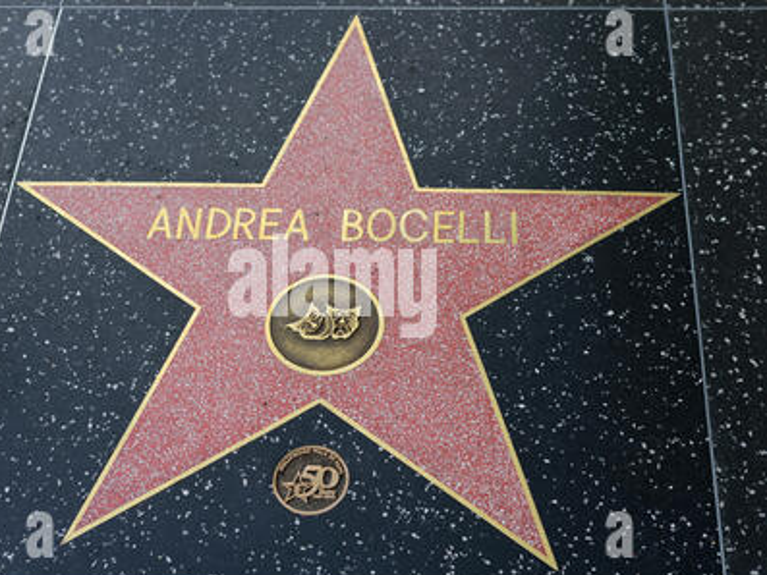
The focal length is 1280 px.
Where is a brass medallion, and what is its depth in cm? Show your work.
Location: (323, 325)
Endpoints: (267, 330), (383, 317)
Size in pixels = √((383 − 267)² + (330 − 317)²) = 117 px
Real size ≈ 15.2 cm
Distance = focal length × real size ÷ size in pixels = 1280 × 15.2 ÷ 117 = 166.3 cm
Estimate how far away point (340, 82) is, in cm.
180.6
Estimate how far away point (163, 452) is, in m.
1.604
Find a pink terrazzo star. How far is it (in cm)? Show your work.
Location: (400, 373)
Endpoints: (180, 338), (667, 199)
Size in pixels = √((667 − 180)² + (338 − 199)²) = 506 px
Real size ≈ 65.6 cm
Distance = focal length × real size ÷ size in pixels = 1280 × 65.6 ÷ 506 = 165.9 cm
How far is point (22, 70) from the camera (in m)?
1.845
